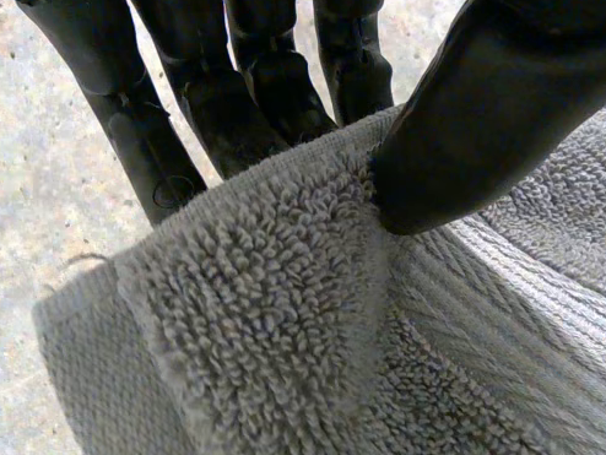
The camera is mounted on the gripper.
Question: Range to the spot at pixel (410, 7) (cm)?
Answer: 59.8 centimeters

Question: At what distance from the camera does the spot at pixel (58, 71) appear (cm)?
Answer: 44.6 centimeters

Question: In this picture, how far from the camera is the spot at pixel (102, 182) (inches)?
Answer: 17.7 inches

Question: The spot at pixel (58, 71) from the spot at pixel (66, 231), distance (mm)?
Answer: 144 millimeters

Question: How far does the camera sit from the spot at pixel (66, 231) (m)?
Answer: 0.436 meters

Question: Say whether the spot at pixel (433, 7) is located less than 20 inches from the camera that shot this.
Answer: no

